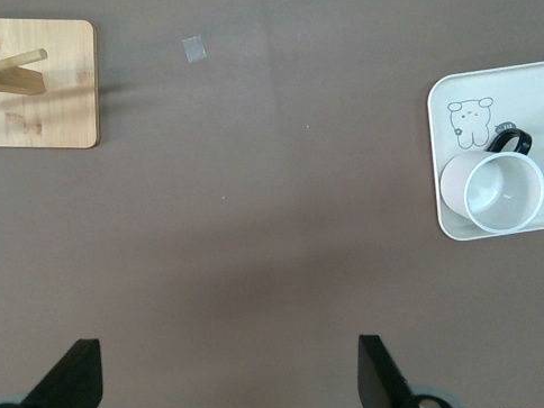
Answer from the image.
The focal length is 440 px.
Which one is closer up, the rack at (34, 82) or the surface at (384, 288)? The rack at (34, 82).
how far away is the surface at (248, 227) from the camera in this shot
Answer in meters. Its depth is about 0.584 meters.
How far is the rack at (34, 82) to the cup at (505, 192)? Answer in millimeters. I'd say 620 millimeters.
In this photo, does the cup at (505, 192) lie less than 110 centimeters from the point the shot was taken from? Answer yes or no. Yes
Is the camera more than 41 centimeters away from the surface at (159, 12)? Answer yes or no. Yes
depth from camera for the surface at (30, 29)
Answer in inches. Maybe 20.5 inches.
